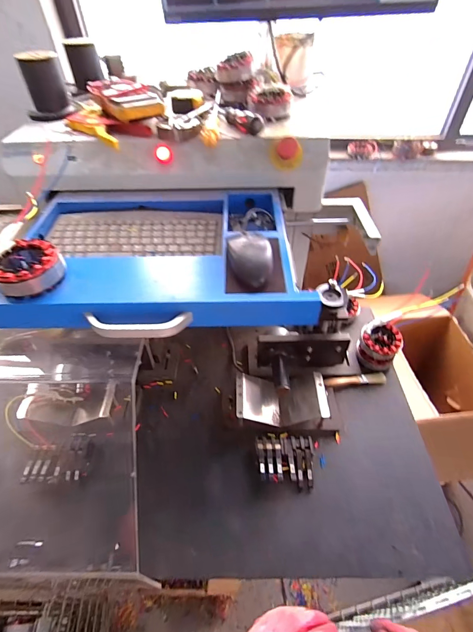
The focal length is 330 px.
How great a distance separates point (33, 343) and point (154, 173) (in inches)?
20.69

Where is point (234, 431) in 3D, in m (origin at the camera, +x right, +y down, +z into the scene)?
(-0.004, 0.231, 0.665)

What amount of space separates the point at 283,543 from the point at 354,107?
1.68 meters

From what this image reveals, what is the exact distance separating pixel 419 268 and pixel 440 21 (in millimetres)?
898

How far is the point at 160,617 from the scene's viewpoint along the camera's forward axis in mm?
1083

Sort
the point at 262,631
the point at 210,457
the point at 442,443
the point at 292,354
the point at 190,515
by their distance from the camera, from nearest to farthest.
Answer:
1. the point at 262,631
2. the point at 190,515
3. the point at 210,457
4. the point at 292,354
5. the point at 442,443

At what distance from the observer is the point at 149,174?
60.5 centimetres

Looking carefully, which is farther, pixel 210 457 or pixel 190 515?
pixel 210 457

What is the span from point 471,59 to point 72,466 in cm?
167.0

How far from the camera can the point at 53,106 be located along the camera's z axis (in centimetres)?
68.9

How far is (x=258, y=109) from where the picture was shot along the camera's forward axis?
25.92 inches

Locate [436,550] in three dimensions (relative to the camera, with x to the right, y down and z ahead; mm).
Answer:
(329, 387, 546)

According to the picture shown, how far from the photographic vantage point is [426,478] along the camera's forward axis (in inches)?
23.95

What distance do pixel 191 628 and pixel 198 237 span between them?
1.24m

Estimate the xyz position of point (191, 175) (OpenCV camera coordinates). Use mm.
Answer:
(-81, -254, 601)

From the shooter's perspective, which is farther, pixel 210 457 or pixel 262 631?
pixel 210 457

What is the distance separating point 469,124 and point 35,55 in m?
2.40

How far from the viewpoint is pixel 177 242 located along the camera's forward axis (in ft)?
1.80

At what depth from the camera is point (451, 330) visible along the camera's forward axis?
49.56 inches

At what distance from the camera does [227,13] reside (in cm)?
60.5

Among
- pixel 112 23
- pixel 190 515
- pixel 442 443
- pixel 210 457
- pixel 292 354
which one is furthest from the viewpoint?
pixel 442 443

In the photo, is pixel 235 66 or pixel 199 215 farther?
pixel 235 66

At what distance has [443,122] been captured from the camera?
1257 mm
